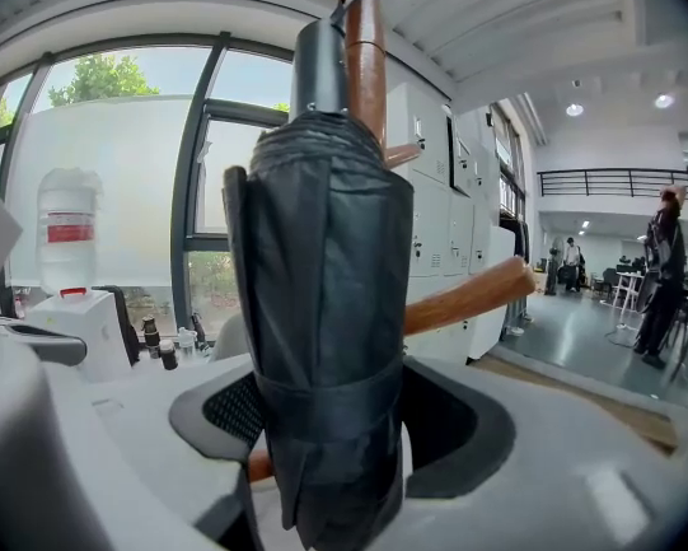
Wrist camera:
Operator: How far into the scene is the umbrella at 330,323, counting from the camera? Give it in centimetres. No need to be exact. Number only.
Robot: 6
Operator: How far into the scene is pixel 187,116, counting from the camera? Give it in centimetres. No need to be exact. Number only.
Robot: 70
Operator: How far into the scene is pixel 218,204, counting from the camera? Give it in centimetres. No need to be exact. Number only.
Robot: 98
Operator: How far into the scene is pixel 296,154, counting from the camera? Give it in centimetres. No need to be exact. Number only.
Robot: 5
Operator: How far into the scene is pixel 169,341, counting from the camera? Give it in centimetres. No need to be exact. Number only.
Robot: 80
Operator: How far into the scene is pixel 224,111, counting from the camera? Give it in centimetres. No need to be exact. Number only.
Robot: 81
